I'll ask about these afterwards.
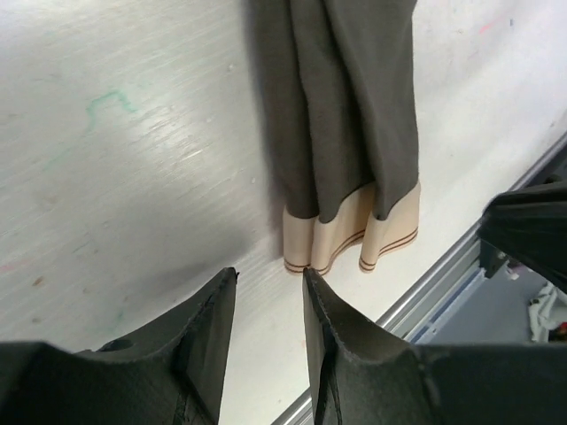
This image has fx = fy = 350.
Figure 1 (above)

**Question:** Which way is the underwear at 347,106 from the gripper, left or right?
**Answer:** Right.

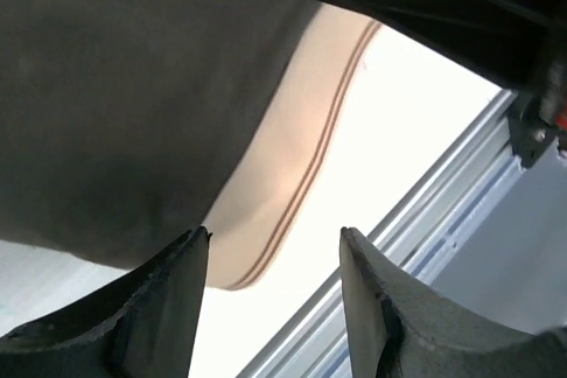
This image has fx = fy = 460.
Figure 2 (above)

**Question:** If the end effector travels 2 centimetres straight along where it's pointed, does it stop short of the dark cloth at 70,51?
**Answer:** Yes.

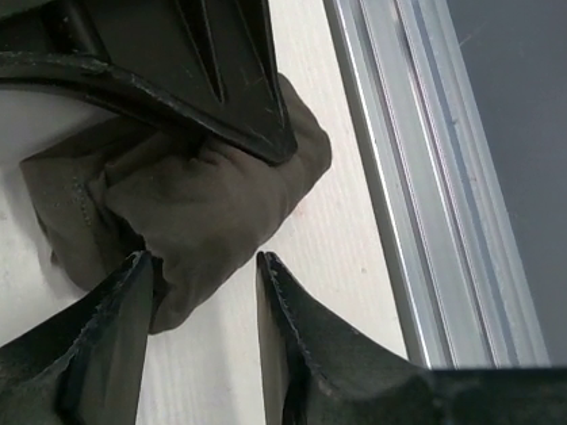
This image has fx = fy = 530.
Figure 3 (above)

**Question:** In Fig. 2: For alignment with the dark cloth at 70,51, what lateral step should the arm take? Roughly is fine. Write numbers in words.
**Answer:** Left by six centimetres.

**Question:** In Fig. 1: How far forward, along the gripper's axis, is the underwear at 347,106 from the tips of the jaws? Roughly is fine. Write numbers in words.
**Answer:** Five centimetres.

